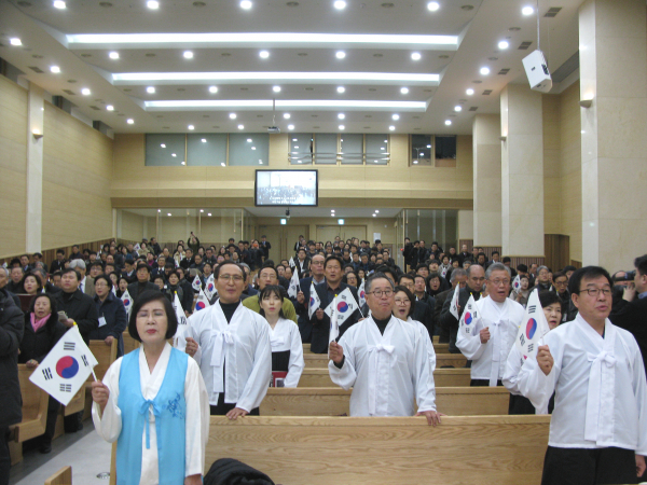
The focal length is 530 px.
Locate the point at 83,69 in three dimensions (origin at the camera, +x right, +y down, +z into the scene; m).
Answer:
(-6.77, -4.89, 14.91)

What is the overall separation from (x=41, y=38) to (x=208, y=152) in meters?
9.48

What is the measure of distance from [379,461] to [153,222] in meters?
21.1

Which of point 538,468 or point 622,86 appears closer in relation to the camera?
point 538,468

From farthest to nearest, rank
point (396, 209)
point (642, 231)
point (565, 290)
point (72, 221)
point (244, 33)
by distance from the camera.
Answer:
point (396, 209)
point (72, 221)
point (244, 33)
point (642, 231)
point (565, 290)

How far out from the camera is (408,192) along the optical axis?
21.5 m

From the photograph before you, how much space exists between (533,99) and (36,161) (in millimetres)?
15154

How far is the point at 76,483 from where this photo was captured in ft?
14.6

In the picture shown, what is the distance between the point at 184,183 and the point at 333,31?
36.6ft

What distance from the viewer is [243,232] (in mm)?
22766

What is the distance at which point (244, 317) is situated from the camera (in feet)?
11.2

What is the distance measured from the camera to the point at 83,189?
1966 cm

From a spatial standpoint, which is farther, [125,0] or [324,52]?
[324,52]

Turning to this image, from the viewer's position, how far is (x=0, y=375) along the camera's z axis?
378cm

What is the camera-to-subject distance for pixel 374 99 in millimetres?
17453

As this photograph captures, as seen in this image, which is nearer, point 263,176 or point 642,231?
point 642,231

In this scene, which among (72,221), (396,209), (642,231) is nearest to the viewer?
(642,231)

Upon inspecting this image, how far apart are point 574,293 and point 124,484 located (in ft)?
7.97

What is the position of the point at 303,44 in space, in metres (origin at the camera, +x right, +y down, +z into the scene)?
(-0.50, -4.94, 13.20)

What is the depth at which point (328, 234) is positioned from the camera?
25531 millimetres

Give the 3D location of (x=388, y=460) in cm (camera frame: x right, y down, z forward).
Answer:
(37, 124, 300)

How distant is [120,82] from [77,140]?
4274 millimetres

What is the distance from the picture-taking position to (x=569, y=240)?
1596cm
